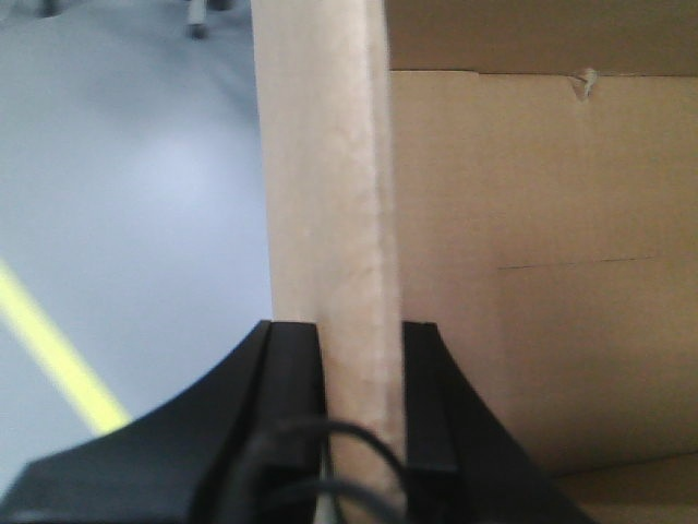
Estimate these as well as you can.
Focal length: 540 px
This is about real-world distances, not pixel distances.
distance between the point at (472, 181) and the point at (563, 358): 12.2 cm.
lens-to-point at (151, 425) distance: 7.3 cm.
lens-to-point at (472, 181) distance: 34.1 cm.
